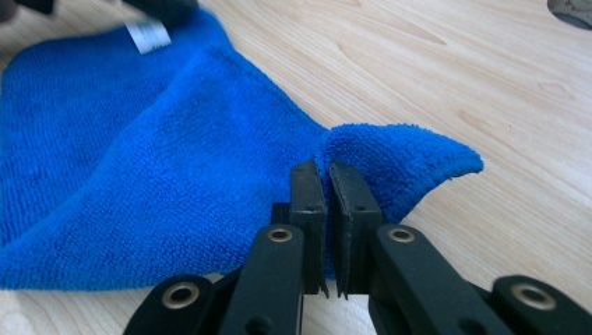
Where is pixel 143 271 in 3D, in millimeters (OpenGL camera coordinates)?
(-55, -38, -108)

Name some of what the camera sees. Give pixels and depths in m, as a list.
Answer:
- blue cloth (161, 182): 0.137 m

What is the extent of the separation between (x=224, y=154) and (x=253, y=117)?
0.092ft

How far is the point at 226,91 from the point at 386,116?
0.10 m

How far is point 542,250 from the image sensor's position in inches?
5.51

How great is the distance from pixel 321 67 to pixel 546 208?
148mm

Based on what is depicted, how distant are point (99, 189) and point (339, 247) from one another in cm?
11.1

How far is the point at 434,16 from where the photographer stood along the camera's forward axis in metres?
0.23

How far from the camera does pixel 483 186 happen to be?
15.7 cm

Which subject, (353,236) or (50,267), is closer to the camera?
(353,236)

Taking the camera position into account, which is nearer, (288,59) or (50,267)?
(50,267)

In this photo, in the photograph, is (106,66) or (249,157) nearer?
(249,157)

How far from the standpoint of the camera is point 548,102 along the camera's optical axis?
0.18 m

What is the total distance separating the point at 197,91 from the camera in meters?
0.17

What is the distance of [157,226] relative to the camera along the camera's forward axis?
12.1 cm

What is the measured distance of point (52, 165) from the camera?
0.500 ft

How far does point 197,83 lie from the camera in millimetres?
176

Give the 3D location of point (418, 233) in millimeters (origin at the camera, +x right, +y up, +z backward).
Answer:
(29, -16, -70)
